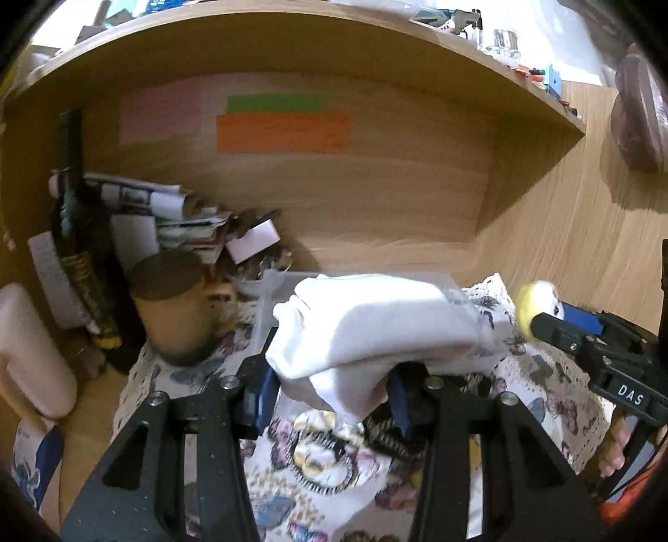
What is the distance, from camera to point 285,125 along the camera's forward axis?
334mm

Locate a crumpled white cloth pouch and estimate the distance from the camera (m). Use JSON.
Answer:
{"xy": [368, 334], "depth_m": 0.076}

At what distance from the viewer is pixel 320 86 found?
1.022 feet

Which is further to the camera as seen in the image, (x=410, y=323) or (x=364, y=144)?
(x=364, y=144)

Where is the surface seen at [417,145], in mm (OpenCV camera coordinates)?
(145, -218, 394)

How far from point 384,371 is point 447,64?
0.911 ft

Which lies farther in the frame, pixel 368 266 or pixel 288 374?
pixel 368 266

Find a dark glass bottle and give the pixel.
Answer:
[83, 259]

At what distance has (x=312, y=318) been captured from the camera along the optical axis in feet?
0.280

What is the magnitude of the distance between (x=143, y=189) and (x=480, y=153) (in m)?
0.565

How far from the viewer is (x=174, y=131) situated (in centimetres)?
28.8

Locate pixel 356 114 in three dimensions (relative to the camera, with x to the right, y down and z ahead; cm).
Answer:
(3.5, -24.3, 34.7)

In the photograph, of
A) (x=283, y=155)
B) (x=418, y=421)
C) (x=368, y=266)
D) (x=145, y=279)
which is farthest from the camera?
(x=368, y=266)

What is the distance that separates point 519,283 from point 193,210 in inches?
22.11

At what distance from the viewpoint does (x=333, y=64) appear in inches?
9.80

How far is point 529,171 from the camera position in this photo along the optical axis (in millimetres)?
343

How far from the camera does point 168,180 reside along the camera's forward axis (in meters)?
0.323

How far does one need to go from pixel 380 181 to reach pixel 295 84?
0.216 m

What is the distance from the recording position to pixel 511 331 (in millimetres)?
337
